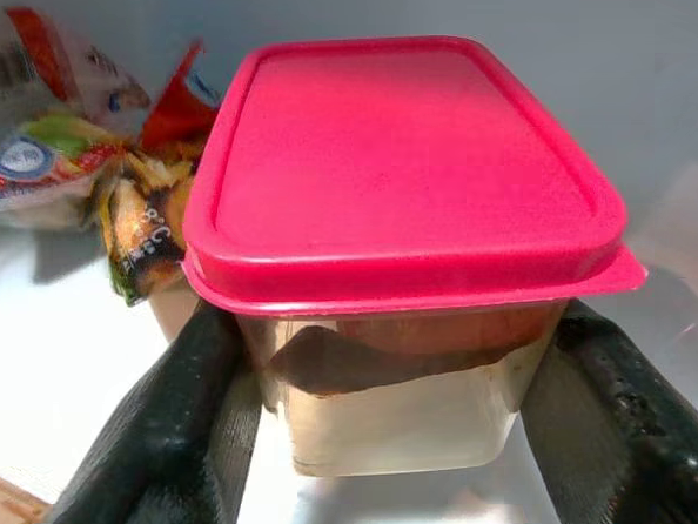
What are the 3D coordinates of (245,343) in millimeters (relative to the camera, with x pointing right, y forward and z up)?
(-17, 77, -13)

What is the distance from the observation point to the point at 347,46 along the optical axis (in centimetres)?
11.5

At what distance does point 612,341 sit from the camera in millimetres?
71

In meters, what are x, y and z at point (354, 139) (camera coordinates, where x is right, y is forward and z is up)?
(0.001, 0.085, 0.022)

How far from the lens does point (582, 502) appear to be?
7.0 cm

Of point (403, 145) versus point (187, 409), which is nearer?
point (187, 409)

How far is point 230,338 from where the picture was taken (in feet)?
0.243

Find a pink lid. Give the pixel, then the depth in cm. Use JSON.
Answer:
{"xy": [402, 165], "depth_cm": 7.9}

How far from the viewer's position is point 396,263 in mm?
61

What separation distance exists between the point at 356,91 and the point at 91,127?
0.127 m

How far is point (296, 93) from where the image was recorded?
10.0cm

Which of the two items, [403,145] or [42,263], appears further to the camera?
[42,263]

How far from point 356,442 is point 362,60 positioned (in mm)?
85

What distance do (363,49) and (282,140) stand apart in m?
0.044

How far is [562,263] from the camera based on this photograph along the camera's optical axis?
6.2 centimetres

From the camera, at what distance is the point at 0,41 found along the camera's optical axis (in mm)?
176

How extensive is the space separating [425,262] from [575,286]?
2.1 cm

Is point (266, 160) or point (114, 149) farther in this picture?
point (114, 149)
